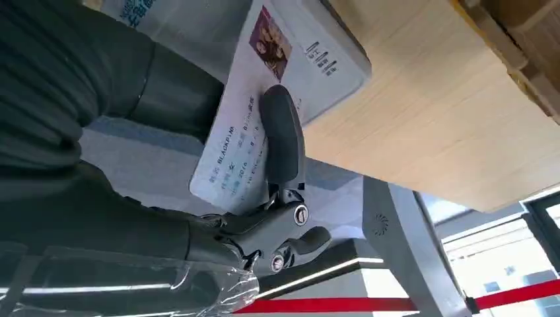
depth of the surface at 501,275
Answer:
2.901 m or so.
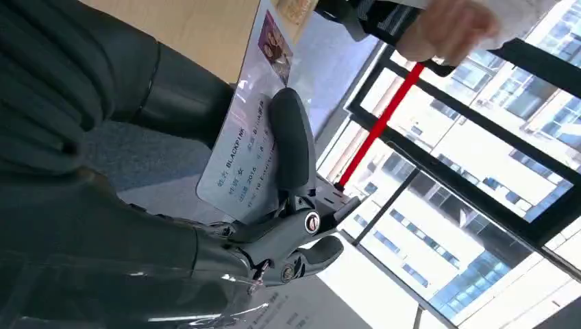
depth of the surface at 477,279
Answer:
3.438 m or so.
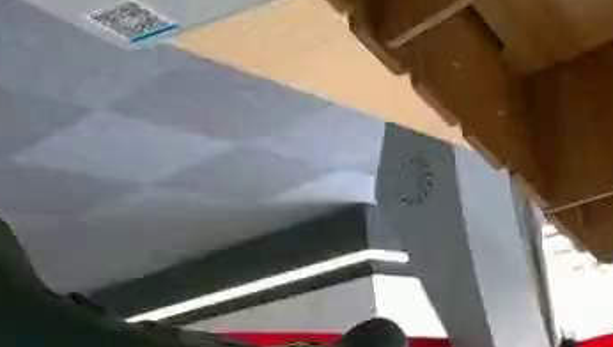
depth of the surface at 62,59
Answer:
1.982 m or so.
